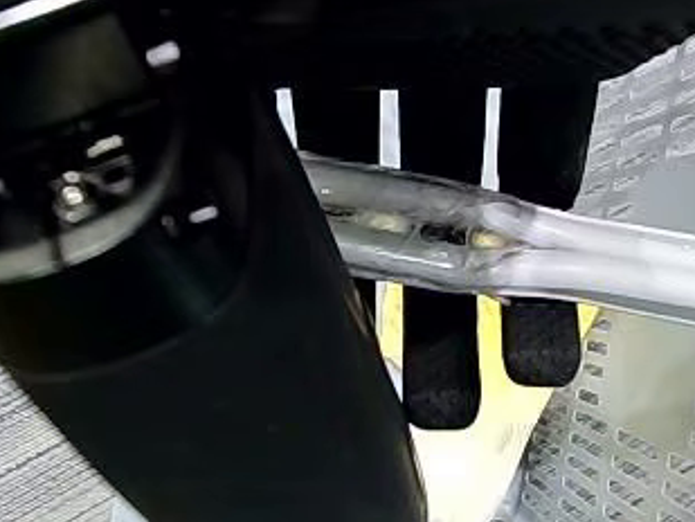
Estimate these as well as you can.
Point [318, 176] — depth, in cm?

10 centimetres

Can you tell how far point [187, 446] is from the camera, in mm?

67 millimetres

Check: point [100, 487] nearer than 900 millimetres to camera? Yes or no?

Yes

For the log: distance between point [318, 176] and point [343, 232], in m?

0.01 metres

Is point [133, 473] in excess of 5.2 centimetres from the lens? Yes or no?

Yes

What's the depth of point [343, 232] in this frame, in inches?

4 inches

